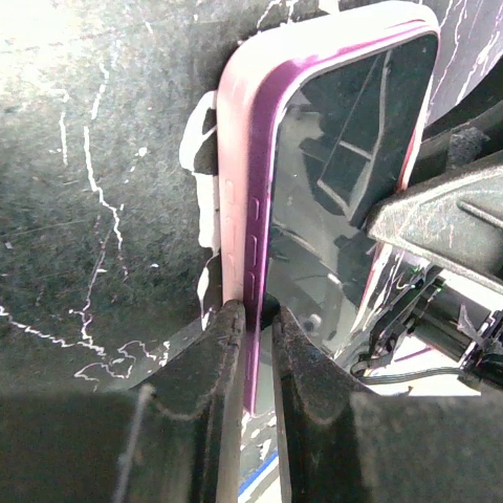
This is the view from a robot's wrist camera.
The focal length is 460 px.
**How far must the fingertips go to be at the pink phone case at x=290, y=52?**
It measures 81 mm.

